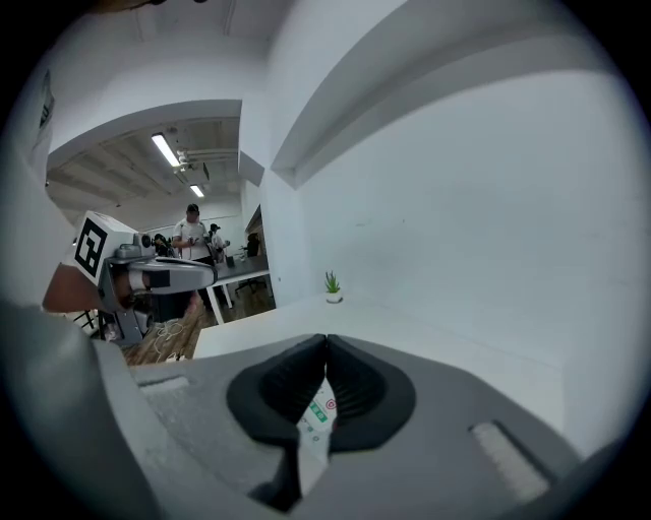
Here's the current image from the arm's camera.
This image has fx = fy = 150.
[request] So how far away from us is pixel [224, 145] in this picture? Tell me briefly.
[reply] Somewhere near 2.601 metres.
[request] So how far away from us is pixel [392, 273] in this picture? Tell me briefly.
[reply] Somewhere near 0.465 metres.
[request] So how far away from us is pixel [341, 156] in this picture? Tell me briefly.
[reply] Somewhere near 0.558 metres.
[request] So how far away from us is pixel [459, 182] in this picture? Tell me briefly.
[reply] Somewhere near 0.252 metres.
